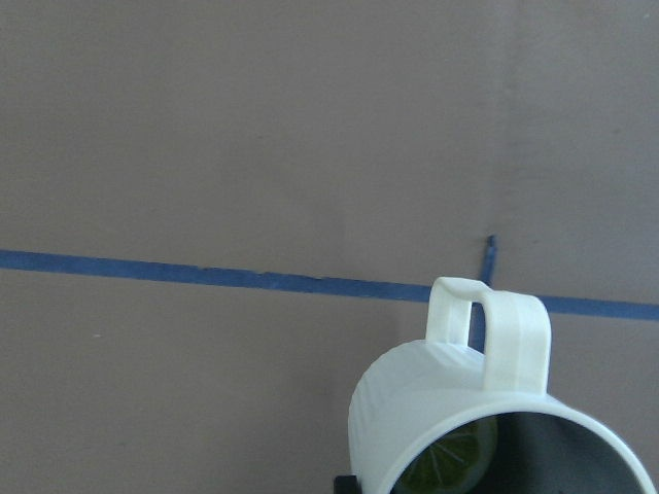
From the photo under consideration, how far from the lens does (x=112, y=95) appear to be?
0.876 ft

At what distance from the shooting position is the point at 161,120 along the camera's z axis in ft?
0.883

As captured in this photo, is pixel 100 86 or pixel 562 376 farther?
pixel 562 376

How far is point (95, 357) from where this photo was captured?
0.853 feet

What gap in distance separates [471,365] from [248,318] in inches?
4.97

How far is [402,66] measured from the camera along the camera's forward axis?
286mm

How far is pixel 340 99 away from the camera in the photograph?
0.281 meters

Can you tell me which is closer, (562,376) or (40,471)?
(40,471)

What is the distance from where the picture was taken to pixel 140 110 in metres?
0.268

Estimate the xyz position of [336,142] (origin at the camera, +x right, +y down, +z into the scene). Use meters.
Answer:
(0.004, -0.063, 0.280)

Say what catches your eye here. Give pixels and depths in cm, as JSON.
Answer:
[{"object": "cup", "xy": [452, 395], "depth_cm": 16.7}, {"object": "yellow lemon", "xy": [454, 460], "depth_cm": 21.1}]

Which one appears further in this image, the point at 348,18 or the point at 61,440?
the point at 348,18

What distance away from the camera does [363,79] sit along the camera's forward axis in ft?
0.929

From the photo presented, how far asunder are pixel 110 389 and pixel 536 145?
28.5 cm

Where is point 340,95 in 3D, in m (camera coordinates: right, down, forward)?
(0.006, -0.091, 0.281)

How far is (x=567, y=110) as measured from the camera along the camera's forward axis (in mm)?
297

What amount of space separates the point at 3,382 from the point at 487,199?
0.289 meters
